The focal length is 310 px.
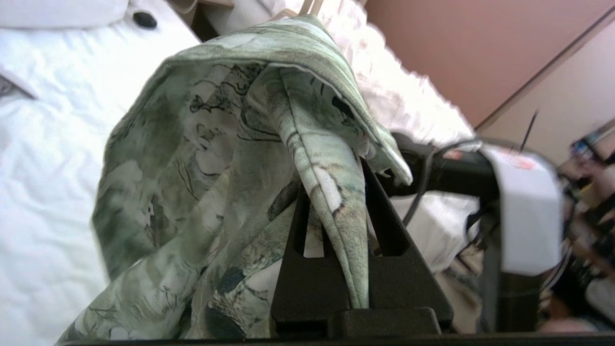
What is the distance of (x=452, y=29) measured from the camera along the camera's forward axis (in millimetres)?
2722

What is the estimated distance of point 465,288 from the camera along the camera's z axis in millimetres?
1792

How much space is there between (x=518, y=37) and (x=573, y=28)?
358mm

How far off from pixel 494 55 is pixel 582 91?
0.868 metres

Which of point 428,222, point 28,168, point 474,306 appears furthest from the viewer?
point 474,306

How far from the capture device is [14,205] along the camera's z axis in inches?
18.36

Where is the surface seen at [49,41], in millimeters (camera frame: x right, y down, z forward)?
(-588, -311, 717)

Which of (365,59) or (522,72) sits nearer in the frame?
(365,59)

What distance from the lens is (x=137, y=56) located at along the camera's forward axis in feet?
2.748

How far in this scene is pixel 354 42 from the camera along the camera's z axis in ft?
4.872

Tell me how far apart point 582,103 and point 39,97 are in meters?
3.736

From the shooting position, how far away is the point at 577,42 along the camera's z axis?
2.492 m

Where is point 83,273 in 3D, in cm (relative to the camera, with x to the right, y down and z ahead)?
(-32.3, 14.1, 45.4)

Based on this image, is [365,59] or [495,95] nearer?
[365,59]

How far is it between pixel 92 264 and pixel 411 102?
1249 mm

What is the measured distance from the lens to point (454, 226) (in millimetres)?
1147

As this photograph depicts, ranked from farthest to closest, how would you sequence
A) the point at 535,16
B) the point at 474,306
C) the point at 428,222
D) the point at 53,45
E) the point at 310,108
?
1. the point at 535,16
2. the point at 474,306
3. the point at 428,222
4. the point at 53,45
5. the point at 310,108

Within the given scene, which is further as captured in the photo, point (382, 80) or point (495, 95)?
point (495, 95)

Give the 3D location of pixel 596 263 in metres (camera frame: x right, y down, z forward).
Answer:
(1.055, 0.315, 1.115)

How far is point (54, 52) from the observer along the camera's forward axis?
0.704 meters

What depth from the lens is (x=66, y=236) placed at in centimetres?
47.5

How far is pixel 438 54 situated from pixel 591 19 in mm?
1072

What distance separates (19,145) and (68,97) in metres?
0.161
